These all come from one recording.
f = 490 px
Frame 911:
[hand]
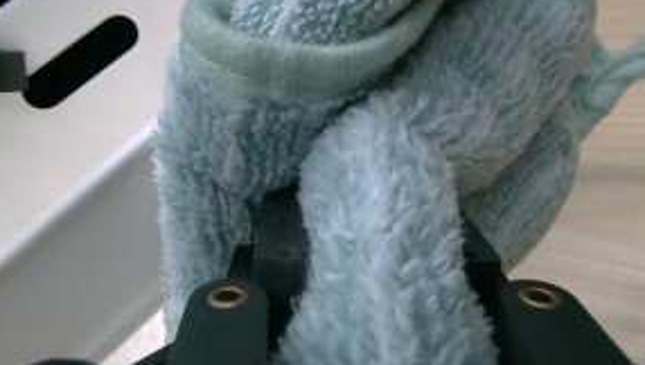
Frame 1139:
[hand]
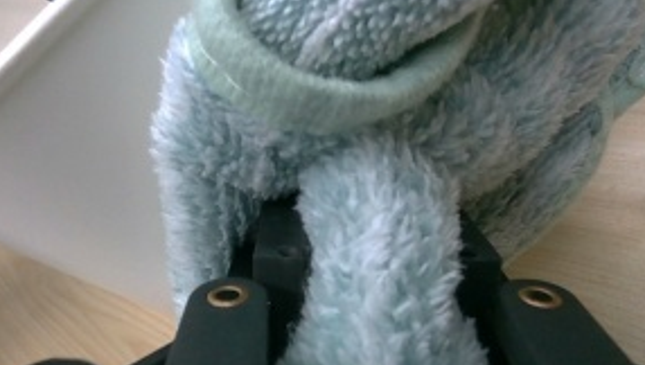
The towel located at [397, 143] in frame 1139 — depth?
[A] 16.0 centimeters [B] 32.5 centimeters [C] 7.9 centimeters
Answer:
[C] 7.9 centimeters
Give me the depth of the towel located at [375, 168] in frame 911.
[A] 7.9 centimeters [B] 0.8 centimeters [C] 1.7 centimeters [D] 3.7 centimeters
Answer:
[A] 7.9 centimeters
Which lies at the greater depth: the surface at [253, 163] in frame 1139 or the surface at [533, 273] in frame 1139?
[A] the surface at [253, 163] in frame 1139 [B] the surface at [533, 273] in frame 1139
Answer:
[B] the surface at [533, 273] in frame 1139
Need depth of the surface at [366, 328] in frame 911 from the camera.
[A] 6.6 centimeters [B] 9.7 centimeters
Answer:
[A] 6.6 centimeters
